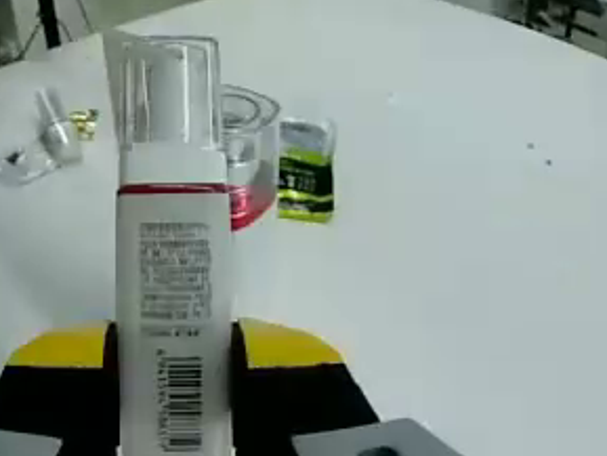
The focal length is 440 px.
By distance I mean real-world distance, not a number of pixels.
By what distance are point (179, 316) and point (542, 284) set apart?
0.34 metres

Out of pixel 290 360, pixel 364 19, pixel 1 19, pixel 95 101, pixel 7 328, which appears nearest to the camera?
pixel 290 360

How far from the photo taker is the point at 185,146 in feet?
0.35

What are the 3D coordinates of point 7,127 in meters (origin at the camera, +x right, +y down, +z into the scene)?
(-0.344, -0.108, 0.428)

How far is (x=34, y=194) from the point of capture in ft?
1.17

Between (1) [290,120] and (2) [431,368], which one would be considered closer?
(2) [431,368]

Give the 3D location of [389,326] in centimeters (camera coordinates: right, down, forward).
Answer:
(6.3, 7.0, 30.7)

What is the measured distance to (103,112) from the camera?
47.0 centimetres

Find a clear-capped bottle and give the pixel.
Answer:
[171,316]

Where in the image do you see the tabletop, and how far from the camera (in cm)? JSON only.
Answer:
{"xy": [524, 251], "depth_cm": 36.9}

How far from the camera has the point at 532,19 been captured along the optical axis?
2716 millimetres

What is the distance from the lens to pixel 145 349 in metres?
0.10

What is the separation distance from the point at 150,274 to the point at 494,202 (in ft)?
1.27

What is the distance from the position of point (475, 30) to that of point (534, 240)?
0.61 metres

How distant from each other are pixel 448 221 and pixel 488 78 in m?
0.36

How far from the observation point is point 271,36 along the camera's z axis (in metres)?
0.68

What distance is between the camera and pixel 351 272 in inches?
13.40

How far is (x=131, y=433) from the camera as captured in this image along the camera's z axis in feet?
0.32

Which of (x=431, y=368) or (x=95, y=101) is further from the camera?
(x=95, y=101)
